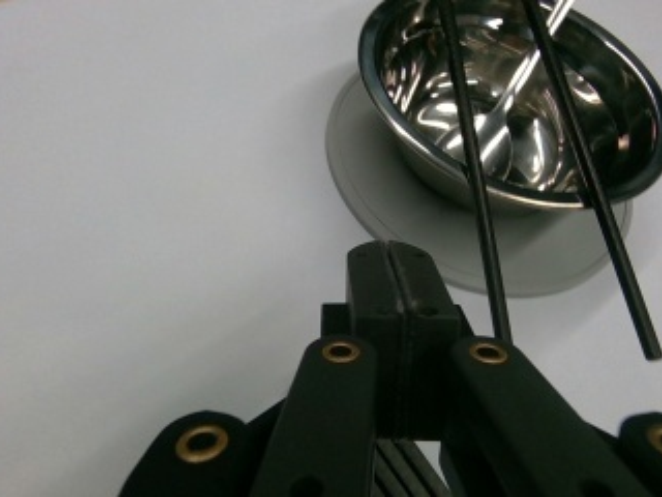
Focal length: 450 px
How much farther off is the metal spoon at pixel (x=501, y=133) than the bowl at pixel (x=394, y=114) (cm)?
4.4 centimeters.
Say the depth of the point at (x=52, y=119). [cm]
21.2 centimeters.
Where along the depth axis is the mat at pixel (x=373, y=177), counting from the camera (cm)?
21.1 centimeters.
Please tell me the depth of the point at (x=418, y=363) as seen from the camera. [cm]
7.8 centimeters.
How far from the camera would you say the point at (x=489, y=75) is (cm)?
23.6 centimeters.
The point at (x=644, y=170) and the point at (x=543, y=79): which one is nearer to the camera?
The point at (x=644, y=170).
